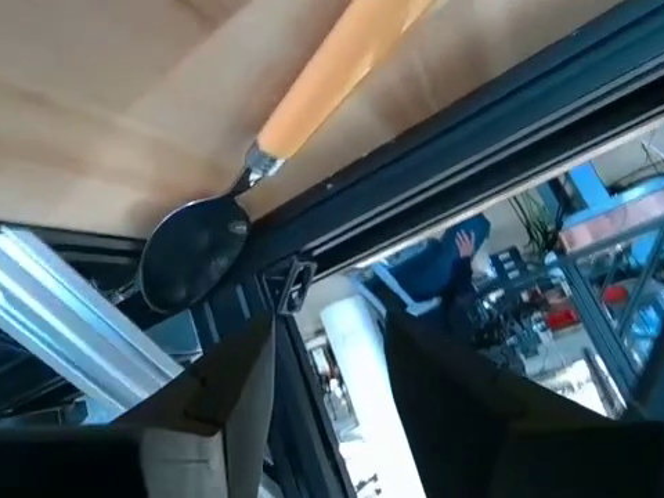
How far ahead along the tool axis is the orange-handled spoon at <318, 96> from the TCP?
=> Approx. 3.0 centimetres
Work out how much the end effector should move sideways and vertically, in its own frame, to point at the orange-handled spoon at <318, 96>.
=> 0.2 centimetres to the left and 5.2 centimetres up
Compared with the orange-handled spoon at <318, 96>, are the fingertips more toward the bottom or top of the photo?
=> Bottom
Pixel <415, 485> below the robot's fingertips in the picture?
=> Yes
